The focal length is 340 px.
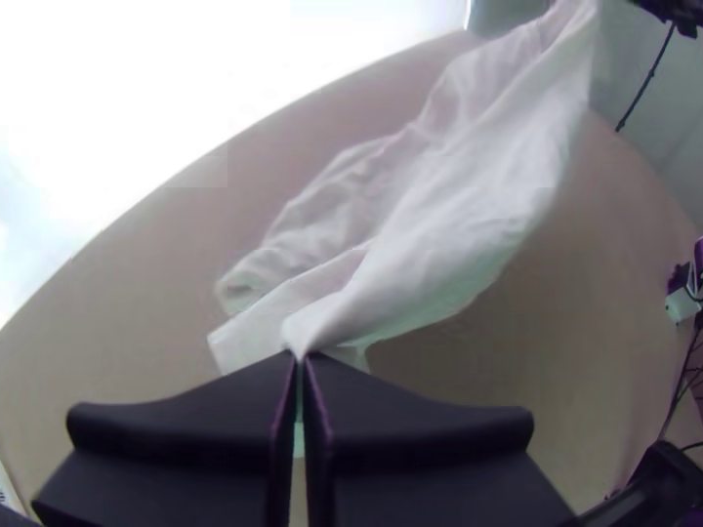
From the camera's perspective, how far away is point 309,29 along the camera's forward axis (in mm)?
554

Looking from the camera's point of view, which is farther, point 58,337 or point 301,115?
point 301,115

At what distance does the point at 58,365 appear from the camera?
0.927ft

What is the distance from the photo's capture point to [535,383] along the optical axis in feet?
1.021

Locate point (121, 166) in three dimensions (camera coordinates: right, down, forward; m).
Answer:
(-0.393, -0.175, 0.470)

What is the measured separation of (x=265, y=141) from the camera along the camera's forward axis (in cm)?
43.5

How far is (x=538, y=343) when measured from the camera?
0.330 meters

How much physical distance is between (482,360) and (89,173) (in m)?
0.640

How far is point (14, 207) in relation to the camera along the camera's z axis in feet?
1.116

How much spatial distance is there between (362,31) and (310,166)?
0.463m

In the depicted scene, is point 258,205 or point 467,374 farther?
point 258,205

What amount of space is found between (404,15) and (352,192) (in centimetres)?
63.0

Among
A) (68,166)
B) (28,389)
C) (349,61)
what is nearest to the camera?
(28,389)

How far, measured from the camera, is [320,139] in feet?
1.441

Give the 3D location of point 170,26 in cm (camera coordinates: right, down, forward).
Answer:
(-26.7, -38.3, 37.8)

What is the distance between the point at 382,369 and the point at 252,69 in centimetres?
55.6

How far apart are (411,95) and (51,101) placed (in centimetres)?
56.7

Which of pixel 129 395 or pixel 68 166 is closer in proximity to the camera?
pixel 129 395

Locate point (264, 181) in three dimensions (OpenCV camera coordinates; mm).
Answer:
(-108, -104, 404)

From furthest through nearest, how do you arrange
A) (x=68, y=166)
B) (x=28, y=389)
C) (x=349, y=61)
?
(x=349, y=61) > (x=68, y=166) > (x=28, y=389)

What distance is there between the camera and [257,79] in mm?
557

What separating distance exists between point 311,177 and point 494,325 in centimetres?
27.6

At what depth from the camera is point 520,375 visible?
31.4cm
